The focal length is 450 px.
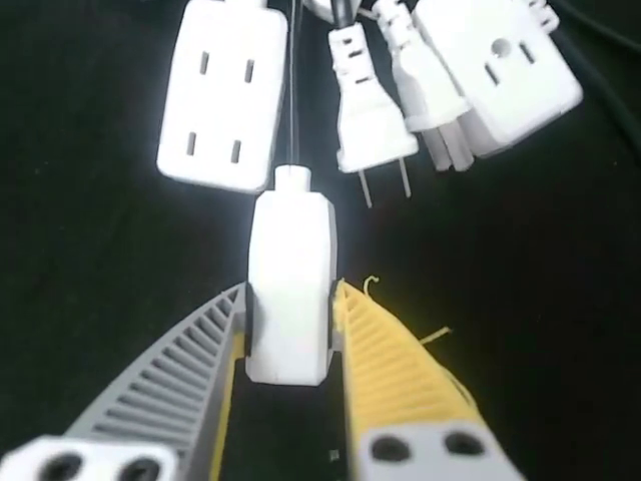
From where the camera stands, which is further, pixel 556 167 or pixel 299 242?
pixel 556 167

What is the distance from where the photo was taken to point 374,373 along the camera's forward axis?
0.10 metres

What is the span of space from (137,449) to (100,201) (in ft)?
0.30

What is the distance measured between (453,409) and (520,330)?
86 mm

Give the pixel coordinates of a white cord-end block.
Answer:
[290,272]

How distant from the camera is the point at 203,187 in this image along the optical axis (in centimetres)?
14.6

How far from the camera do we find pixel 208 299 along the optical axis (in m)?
0.15

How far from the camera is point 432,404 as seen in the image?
0.09 metres

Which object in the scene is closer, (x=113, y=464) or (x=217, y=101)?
(x=113, y=464)

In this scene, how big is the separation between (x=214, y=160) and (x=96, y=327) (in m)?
0.07

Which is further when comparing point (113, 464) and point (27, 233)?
point (27, 233)

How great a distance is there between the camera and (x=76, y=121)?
5.56 inches

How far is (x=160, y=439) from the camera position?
7.8 centimetres

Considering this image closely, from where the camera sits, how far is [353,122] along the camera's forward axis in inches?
5.23

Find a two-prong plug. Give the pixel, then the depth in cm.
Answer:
(371, 111), 13.3 cm

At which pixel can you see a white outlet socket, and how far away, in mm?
(225, 95), 130 mm

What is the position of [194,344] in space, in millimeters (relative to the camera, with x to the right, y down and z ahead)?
(-25, 24, 101)

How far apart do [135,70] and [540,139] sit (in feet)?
0.44

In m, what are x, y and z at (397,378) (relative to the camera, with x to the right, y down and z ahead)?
(0.018, 0.030, 0.094)

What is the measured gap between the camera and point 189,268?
0.15 metres
